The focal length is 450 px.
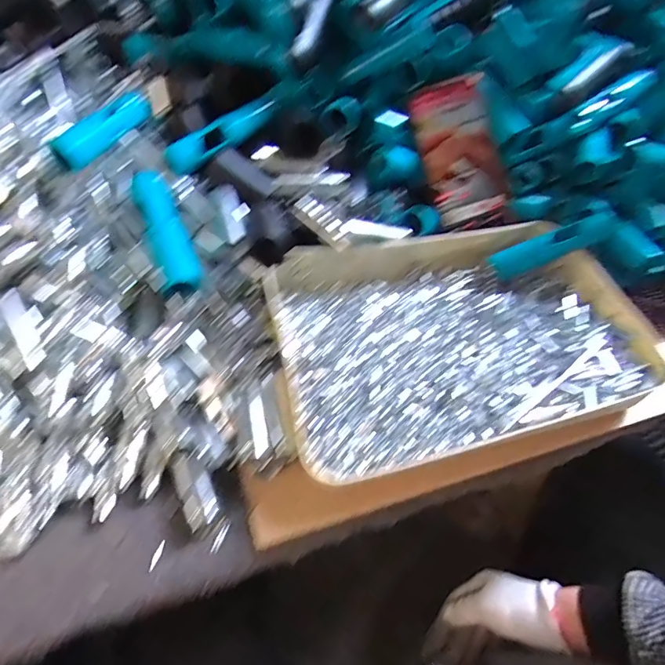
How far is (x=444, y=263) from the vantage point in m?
0.495

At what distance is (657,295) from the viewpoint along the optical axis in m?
0.473

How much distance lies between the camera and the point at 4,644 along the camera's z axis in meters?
0.298

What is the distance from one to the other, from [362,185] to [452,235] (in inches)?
4.13

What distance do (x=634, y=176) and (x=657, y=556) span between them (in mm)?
507

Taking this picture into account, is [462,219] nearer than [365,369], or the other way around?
[365,369]

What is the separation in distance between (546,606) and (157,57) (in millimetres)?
681

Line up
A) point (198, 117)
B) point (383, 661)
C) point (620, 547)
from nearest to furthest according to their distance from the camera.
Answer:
point (198, 117) < point (620, 547) < point (383, 661)

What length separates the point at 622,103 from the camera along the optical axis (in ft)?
1.601

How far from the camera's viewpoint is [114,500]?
345 mm

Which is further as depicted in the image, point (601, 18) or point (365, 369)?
point (601, 18)

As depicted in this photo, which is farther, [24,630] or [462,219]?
[462,219]

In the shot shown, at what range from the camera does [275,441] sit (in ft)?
1.161

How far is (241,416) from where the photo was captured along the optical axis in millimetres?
374

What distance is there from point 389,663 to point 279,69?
834mm

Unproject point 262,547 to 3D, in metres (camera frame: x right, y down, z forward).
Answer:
(-0.052, 0.159, 0.331)

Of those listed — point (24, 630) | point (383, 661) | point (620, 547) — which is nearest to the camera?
point (24, 630)

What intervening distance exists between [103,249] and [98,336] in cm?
9.4

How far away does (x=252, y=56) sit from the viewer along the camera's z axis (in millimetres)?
457

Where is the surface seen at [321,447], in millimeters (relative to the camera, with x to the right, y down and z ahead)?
(-8, 86, 335)

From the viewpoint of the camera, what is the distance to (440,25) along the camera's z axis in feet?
1.502

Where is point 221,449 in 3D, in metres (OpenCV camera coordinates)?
(-0.088, 0.093, 0.355)

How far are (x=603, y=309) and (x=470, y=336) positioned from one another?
0.141 m
